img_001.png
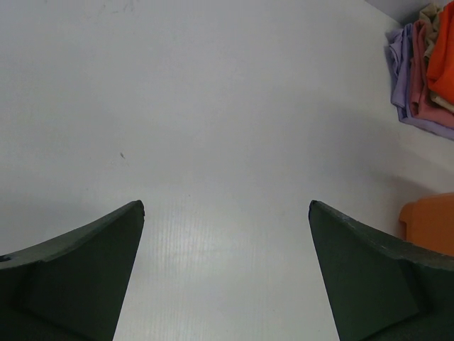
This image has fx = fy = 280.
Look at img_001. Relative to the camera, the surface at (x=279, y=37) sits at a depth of 0.45 metres.
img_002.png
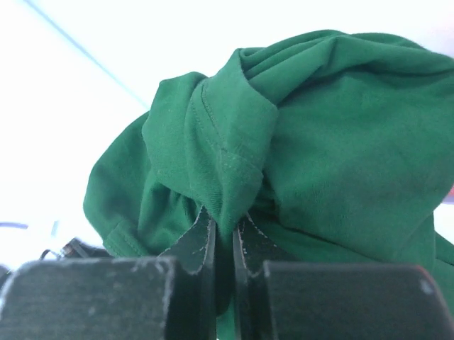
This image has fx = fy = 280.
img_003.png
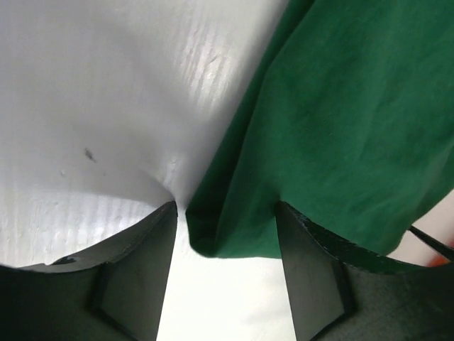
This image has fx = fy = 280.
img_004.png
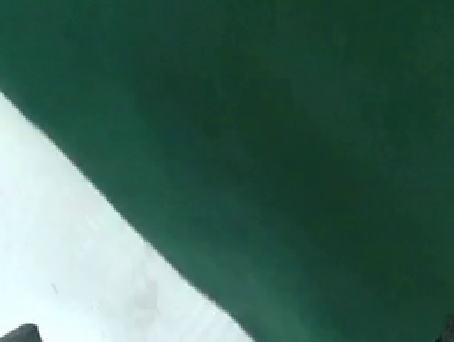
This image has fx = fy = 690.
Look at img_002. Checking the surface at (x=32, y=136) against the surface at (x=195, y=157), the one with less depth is the surface at (x=195, y=157).
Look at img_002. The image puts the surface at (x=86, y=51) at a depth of 0.84 metres.
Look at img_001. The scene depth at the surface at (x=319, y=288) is 0.39 metres.
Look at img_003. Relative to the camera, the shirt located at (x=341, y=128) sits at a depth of 0.14 metres.
